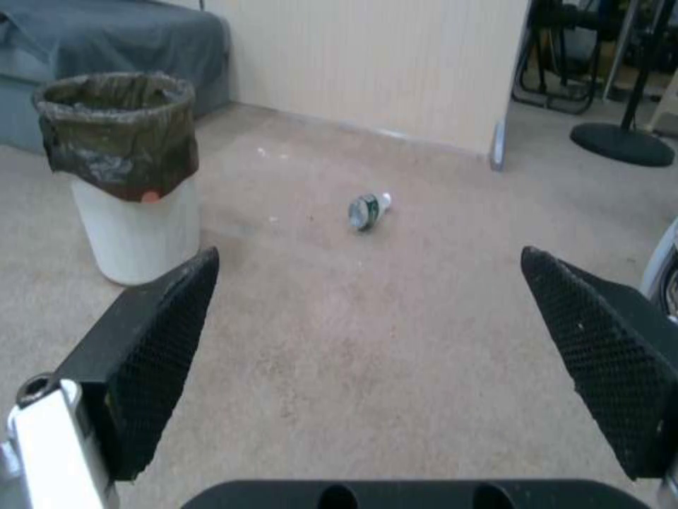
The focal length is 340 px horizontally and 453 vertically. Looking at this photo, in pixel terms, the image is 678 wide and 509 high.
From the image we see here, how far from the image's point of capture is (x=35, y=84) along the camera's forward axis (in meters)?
1.029

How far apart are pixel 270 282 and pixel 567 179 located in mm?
1152

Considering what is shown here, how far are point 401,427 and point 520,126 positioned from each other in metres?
1.693

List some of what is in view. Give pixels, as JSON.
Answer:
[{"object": "clear bottle", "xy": [367, 209]}]

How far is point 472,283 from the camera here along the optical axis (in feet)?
2.479

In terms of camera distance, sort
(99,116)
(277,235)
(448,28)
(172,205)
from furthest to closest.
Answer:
(448,28) → (277,235) → (172,205) → (99,116)

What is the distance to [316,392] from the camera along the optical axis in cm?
52.0

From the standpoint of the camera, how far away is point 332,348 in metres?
0.584

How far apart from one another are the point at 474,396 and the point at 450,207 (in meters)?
0.578

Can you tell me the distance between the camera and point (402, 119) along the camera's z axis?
4.890 feet

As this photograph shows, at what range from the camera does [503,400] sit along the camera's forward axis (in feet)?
1.744

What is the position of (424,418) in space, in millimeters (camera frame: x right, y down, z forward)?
(124, 178, 500)

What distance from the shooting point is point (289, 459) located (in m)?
0.446

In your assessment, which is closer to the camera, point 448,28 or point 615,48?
point 448,28

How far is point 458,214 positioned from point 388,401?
1.999 feet

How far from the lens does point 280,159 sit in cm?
121.7

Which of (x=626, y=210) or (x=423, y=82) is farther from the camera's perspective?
(x=423, y=82)

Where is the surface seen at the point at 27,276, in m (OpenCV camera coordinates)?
(-0.626, 0.033, 0.688)
